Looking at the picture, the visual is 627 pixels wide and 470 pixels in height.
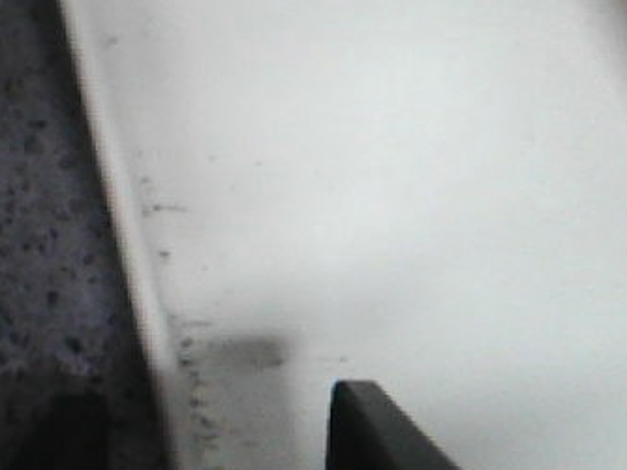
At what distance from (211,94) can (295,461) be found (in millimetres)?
57

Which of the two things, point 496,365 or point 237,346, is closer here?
point 237,346

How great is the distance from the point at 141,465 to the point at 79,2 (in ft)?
0.222

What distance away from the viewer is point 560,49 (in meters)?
0.172

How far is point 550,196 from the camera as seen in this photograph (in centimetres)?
16.8

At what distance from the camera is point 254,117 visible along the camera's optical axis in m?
0.145

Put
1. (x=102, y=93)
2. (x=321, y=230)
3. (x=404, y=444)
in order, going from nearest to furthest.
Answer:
(x=404, y=444) → (x=102, y=93) → (x=321, y=230)

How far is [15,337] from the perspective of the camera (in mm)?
131

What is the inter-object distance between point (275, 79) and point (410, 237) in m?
0.034

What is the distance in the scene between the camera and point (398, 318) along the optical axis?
0.503 ft

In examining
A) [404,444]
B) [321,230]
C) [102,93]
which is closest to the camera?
[404,444]

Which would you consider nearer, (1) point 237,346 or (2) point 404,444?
(2) point 404,444

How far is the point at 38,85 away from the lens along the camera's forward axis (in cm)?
13.5

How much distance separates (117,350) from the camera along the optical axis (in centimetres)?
13.7

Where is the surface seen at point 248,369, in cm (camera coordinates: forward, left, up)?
(14.1, 1.0, -2.0)

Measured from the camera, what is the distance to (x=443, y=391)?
0.156 metres

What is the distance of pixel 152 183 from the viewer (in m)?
0.136

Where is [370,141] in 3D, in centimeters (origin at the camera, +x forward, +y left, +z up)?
(15.3, -0.9, 1.5)

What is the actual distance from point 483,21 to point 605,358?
0.204 ft

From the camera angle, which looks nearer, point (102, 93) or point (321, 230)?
point (102, 93)

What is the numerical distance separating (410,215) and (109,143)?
0.053 meters

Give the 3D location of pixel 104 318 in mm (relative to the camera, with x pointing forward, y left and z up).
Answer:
(137, 31, -13)

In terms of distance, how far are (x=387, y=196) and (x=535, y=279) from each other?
1.23 inches
